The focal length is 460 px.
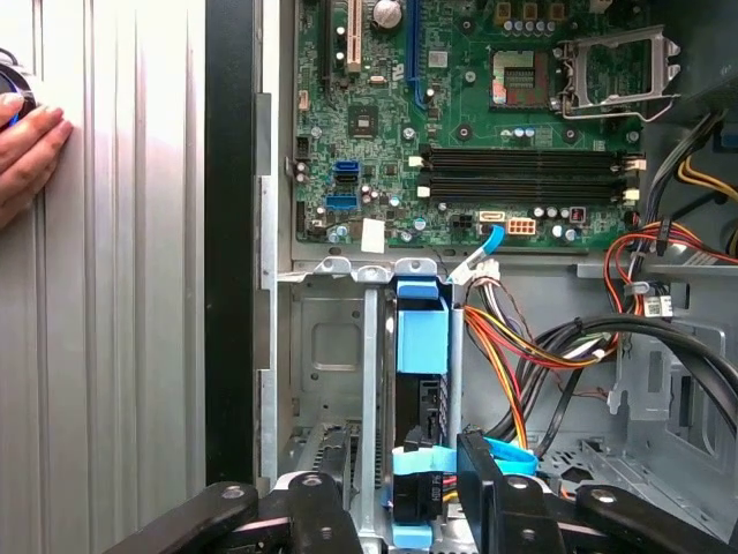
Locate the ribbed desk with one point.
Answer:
(115, 290)

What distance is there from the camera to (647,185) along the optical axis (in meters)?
0.33

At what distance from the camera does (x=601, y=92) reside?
318 mm

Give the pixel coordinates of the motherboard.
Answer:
(462, 115)

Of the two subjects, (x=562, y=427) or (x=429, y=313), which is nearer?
(x=429, y=313)

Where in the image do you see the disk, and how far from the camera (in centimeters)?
[420,397], 19.7 centimeters

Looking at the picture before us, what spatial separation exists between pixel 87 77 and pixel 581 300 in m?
0.41

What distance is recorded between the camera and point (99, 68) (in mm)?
348

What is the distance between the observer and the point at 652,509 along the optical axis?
0.10 m

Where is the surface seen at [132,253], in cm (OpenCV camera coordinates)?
(-18.3, -2.3, 35.1)

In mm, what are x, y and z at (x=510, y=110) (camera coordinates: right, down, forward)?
(101, -123, 323)

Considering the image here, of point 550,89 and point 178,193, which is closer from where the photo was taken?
point 550,89

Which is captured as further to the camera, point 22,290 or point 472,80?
point 22,290

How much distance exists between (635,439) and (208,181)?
331mm

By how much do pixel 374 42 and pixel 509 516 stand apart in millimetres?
322

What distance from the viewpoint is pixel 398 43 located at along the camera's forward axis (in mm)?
324

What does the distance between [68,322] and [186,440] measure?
13.1 cm

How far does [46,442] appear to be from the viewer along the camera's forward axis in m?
0.36

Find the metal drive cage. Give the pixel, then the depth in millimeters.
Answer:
(329,346), 350 millimeters

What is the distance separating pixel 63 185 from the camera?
351mm

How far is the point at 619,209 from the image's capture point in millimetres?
325
